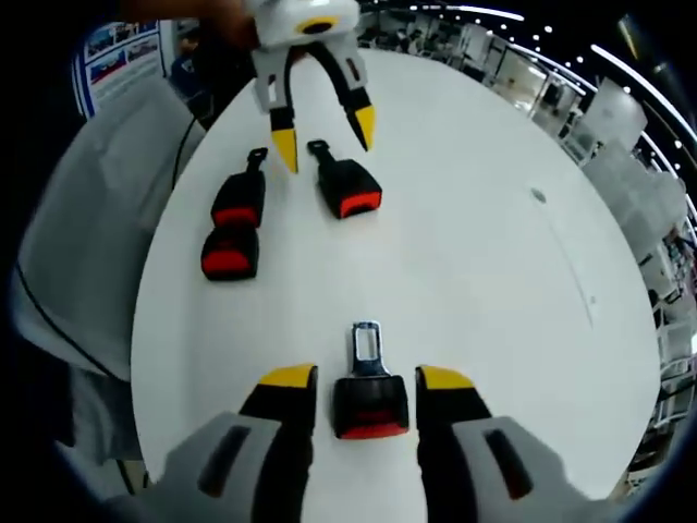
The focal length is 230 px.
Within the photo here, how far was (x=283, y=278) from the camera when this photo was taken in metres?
0.19

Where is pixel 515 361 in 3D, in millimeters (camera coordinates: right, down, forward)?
(156, 92, 171)

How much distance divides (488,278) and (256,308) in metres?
0.23

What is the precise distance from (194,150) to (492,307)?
498 millimetres

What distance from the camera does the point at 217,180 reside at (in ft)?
0.81

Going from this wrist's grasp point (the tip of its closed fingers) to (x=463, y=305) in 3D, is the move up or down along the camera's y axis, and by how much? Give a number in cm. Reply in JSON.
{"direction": "up", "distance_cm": 2.5}

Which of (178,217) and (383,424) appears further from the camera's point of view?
(178,217)

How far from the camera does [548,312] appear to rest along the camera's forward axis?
201 millimetres

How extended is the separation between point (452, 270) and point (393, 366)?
110 millimetres

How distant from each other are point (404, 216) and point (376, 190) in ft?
0.15

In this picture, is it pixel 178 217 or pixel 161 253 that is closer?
pixel 161 253

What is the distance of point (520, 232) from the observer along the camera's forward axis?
257 millimetres

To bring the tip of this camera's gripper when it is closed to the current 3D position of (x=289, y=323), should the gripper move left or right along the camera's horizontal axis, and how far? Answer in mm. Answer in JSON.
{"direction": "left", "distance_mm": 56}

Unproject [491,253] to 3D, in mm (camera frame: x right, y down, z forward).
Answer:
(155, -15, 230)

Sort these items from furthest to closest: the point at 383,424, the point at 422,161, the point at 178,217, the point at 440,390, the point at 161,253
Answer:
the point at 422,161 > the point at 178,217 > the point at 161,253 > the point at 383,424 > the point at 440,390

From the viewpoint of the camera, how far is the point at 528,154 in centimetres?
41.8

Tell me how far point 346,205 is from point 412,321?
0.12m

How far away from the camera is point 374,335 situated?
6.86 inches

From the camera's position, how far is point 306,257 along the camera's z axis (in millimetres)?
204

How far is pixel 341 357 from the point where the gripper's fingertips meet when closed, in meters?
0.04

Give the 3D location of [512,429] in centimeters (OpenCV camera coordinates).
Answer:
(4.9, 5.1, 4.5)

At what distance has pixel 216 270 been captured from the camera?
16.8 cm

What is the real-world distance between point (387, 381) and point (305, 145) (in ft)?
1.01

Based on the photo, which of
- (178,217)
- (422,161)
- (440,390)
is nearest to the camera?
(440,390)

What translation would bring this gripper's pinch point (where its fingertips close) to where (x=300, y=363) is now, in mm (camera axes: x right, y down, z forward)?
(-46, 11, 34)

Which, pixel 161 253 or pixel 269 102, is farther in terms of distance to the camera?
pixel 161 253

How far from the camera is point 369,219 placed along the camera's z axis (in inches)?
9.18
